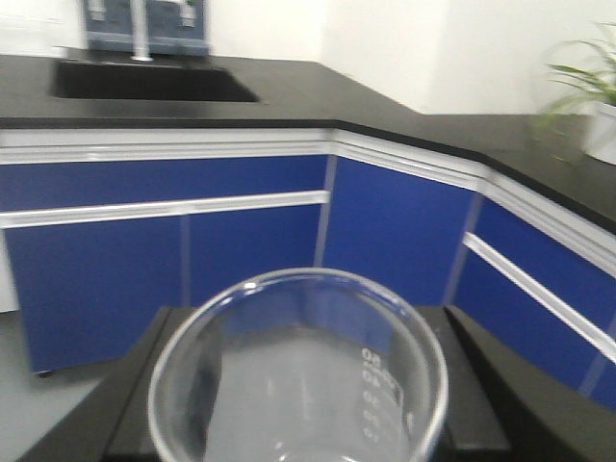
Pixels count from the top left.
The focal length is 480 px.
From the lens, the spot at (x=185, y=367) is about 9.0cm away.
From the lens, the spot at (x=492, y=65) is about 135.2cm away.
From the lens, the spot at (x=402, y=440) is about 8.9cm away.
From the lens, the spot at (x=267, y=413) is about 10.4cm away.
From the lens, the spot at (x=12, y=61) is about 132.8cm away.
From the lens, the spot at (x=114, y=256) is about 113.9cm away.
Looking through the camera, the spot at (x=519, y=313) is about 106.4cm away.
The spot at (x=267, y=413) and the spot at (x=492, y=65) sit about 143.5cm from each other.
